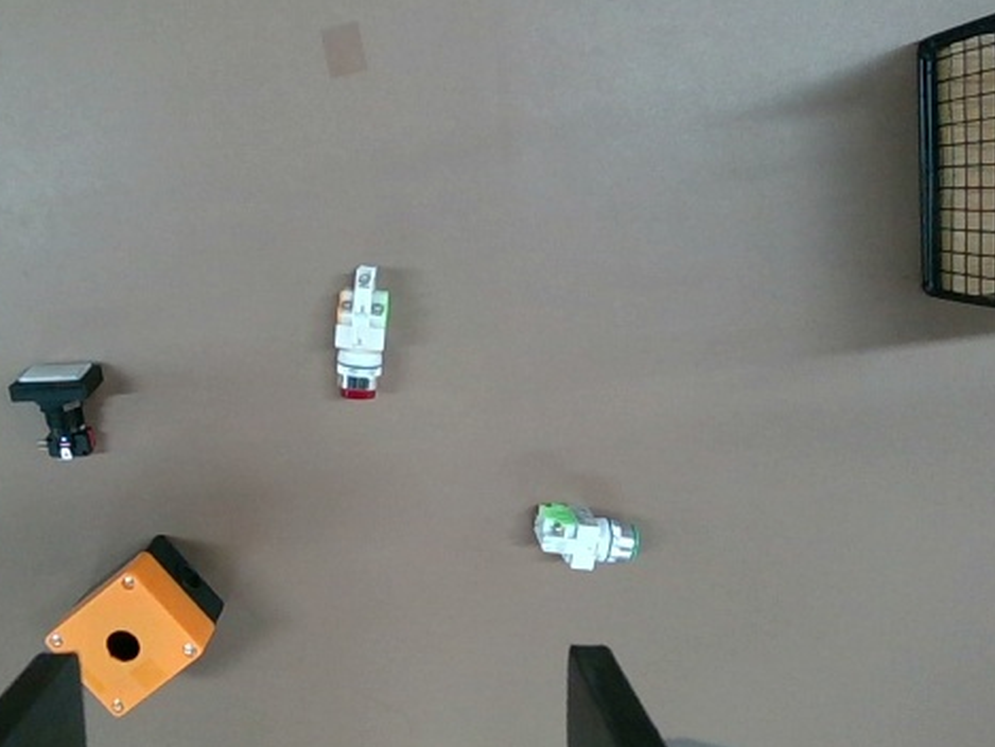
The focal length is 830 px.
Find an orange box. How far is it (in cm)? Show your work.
Location: (143, 624)
Opposite edges: (101, 586), (177, 671)
Apparent span = √((177 - 101)² + (671 - 586)²) = 114 px
Physical span ≈ 7.3 cm
Distance = focal length × physical span / apparent span = 830 × 7.3 / 114 = 53.1 cm
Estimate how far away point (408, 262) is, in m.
0.527
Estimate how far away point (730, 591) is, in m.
0.557
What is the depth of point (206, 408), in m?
0.552
